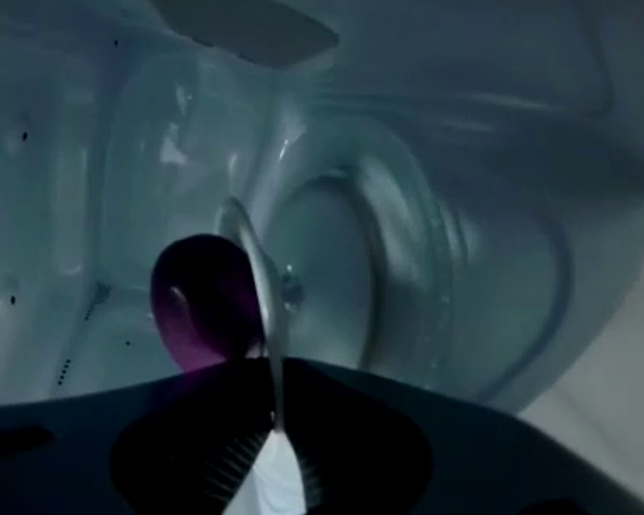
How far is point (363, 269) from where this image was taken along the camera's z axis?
0.441 ft

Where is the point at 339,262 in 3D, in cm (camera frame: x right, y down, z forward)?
(1.0, 0.3, 15.0)

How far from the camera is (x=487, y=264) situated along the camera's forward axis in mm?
81

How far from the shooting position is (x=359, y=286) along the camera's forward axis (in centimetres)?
13.6

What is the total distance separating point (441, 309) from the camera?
0.319 ft

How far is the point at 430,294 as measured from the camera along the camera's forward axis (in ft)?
0.336

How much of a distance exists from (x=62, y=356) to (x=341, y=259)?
10.79 inches

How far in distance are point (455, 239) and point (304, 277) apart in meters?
0.108

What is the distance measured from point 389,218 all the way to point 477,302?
2.11 inches

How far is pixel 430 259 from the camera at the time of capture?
10.1 cm

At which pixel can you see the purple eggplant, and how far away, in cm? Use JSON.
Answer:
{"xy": [200, 299], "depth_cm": 9.8}

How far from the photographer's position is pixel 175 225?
0.776 feet

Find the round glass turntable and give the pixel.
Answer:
[416,270]

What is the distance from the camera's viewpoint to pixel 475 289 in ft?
0.279

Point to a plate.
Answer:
(257, 284)

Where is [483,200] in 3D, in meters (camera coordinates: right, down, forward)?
(0.057, -0.019, 0.082)

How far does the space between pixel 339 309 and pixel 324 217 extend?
5.8 cm
